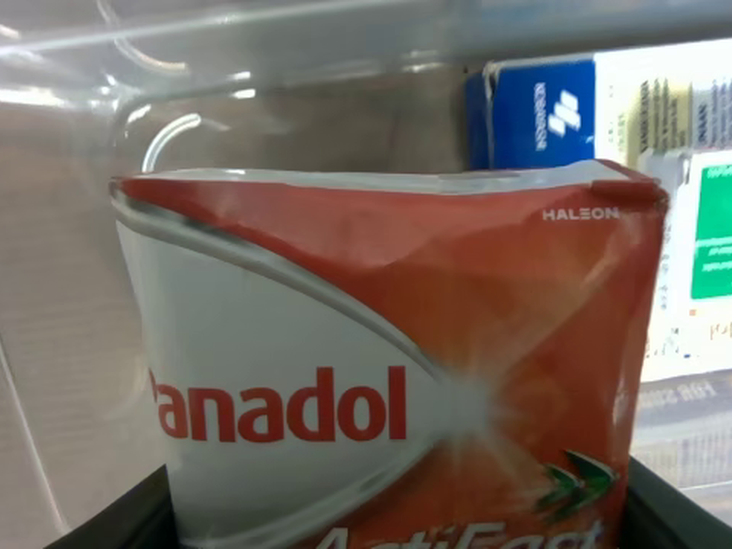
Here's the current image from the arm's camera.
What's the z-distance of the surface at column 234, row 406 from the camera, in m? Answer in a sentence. Measured from the camera, the surface at column 234, row 406 is 0.062 m away.
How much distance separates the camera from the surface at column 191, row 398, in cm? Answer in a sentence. The distance from the camera to the surface at column 191, row 398 is 6.2 cm.
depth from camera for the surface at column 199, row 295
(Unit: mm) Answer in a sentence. From where the picture was taken, the surface at column 199, row 295 is about 61 mm away.
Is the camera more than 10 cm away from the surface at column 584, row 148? Yes
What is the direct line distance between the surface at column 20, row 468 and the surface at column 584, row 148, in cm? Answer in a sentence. The 3D distance between the surface at column 20, row 468 and the surface at column 584, row 148 comes to 22.6 cm.
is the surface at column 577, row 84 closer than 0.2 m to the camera Yes
